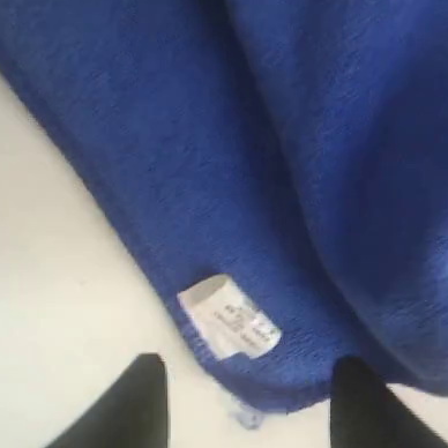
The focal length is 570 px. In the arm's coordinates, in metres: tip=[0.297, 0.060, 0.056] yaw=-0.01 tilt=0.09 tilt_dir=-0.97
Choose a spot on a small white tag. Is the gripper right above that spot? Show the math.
Small white tag: pixel (229, 322)
Spot straight below the gripper: (236, 296)
Error right in the picture ≈ -0.002 m
Error up in the picture ≈ -0.008 m
Picture right, in the arm's axes = (cos(yaw), sin(yaw)) = (cos(-0.01), sin(-0.01)) = (1.000, -0.010)
Picture up, in the arm's axes = (-sin(yaw), cos(yaw)) = (0.010, 1.000)
Move = error right × picture right + error up × picture up = -0.002 × (1.000, -0.010) + (-0.008) × (0.010, 1.000) = (-0.002, -0.008) m
Target = tip + move = (0.297, 0.060) + (-0.002, -0.008) = (0.295, 0.052) m
Distance to move = √((-0.002)² + (-0.008)²) = 0.008 m
Lined up (within 0.02 m)? 0.008 < 0.02, so yes
